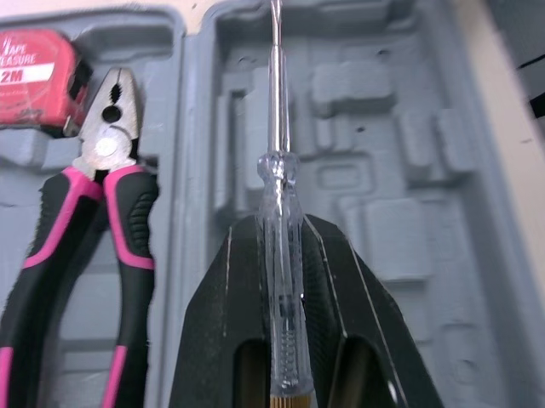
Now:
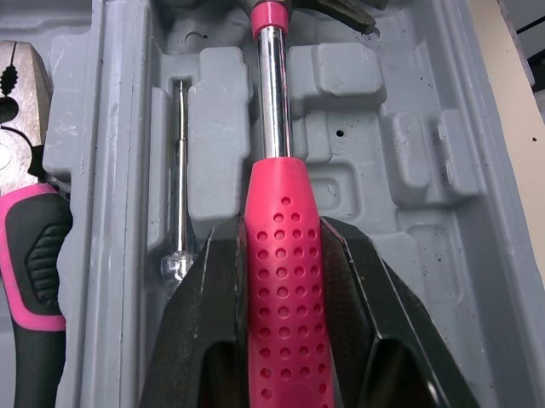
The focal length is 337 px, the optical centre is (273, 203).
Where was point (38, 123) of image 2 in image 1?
[136, 123]
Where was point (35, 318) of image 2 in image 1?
[134, 258]
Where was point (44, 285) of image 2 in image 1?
[139, 235]
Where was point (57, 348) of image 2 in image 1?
[149, 280]
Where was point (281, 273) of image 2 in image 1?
moved
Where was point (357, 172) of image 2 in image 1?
[374, 158]
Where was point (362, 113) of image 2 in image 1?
[378, 113]
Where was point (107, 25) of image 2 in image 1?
[185, 53]
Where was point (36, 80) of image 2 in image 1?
[134, 93]
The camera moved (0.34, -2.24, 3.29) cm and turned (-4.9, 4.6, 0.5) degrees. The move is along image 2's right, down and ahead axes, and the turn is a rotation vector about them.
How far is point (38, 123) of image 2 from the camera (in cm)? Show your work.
Same point in image 1: (136, 123)
Lens distortion: small
With the camera's turn undone = (136, 123) rotated by (4.9, -4.6, -0.5) degrees = (99, 90)
Parallax in x = 99 - 38 = 61 px
Pixels from centre = 99 - 273 = -174 px
Depth = (focal length · move right - pixels from centre · move ahead) / parallax = (337 · 0.34 - (-174) · 3.29) / 61 = (114.58 - (-572.46)) / 61 = 687.04 / 61 = 11.3 cm
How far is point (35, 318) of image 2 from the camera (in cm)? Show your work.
Same point in image 1: (134, 258)
Lens distortion: small
With the camera's turn undone = (134, 258) rotated by (4.9, -4.6, -0.5) degrees = (103, 232)
Parallax in y = 232 - 318 = -86 px
Pixels from centre = 232 - 203 = 29 px
Depth = (focal length · move down - pixels from centre · move ahead) / parallax = (337 · (-2.24) - 29 · 3.29) / (-86) = (-754.88 - 95.41) / (-86) = -850.29 / (-86) = 9.9 cm
